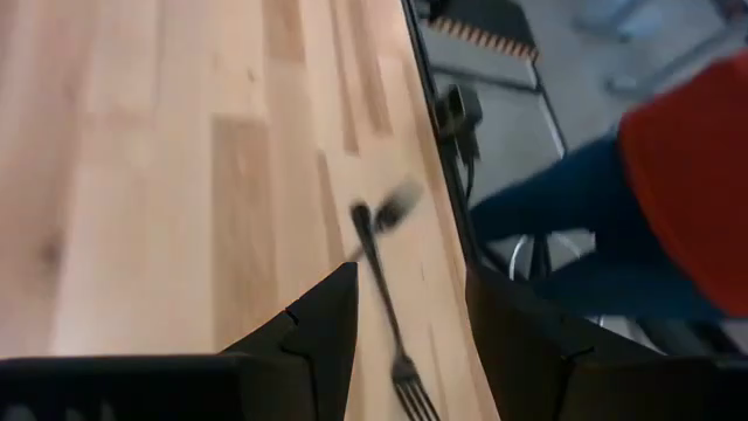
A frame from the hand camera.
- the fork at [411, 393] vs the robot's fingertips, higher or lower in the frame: lower
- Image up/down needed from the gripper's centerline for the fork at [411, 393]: down
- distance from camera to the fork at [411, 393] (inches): 11.9
